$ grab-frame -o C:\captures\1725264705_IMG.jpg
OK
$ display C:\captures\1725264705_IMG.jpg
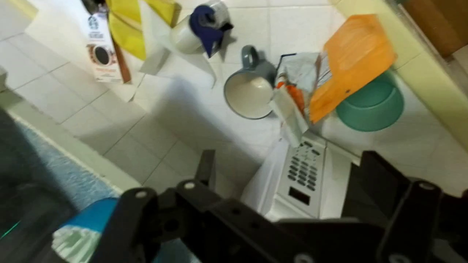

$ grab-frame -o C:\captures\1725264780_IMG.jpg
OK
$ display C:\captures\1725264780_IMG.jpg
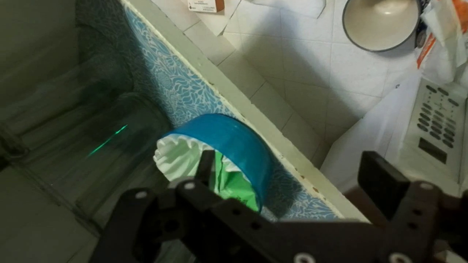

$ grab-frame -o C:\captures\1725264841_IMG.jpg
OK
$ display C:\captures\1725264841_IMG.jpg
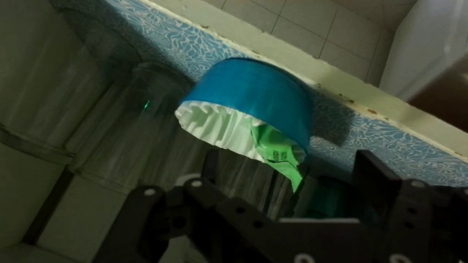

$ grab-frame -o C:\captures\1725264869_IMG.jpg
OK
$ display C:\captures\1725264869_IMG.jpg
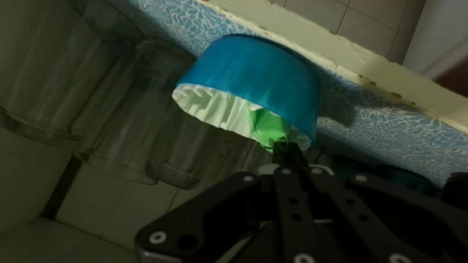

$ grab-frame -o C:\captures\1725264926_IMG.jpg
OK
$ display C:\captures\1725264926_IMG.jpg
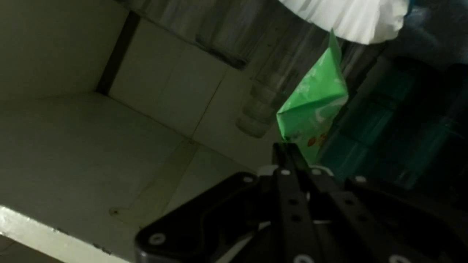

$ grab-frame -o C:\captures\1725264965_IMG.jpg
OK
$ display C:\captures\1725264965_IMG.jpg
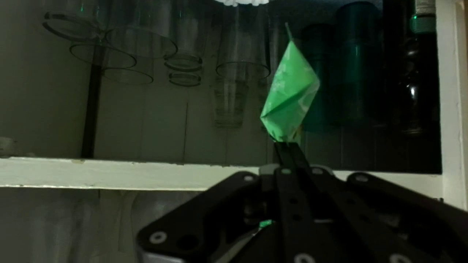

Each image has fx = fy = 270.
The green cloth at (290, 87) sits 16.0 centimetres from the camera.
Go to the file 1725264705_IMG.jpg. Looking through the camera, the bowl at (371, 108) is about 43.9 centimetres away.
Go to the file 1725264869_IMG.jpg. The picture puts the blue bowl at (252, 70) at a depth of 16.4 centimetres.
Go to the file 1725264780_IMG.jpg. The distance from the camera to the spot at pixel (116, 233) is 8.7 centimetres.
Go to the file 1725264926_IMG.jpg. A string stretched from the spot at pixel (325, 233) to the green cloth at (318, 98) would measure 8.6 centimetres.
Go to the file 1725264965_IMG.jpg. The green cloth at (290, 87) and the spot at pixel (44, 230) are 30.6 centimetres apart.
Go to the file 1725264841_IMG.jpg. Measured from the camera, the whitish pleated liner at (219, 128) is 27.3 centimetres away.
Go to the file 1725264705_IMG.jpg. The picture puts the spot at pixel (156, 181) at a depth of 67.8 centimetres.
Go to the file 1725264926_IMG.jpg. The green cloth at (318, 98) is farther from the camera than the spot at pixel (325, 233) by 6.5 centimetres.
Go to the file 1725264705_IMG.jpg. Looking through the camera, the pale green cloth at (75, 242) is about 30.3 centimetres away.
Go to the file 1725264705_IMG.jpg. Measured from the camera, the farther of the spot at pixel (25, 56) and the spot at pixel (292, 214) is the spot at pixel (25, 56).
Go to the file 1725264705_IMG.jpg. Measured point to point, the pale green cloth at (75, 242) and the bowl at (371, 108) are 45.7 centimetres apart.
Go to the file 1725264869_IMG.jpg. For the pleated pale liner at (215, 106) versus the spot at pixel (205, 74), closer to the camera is the spot at pixel (205, 74).
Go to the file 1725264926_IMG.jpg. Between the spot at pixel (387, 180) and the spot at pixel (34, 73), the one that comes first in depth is the spot at pixel (34, 73).
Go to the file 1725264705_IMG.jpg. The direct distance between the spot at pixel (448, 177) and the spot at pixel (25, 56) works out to 97.2 centimetres.
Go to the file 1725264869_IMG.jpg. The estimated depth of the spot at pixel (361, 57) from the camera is 17.7 centimetres.
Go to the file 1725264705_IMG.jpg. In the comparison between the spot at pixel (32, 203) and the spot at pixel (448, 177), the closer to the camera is the spot at pixel (32, 203).
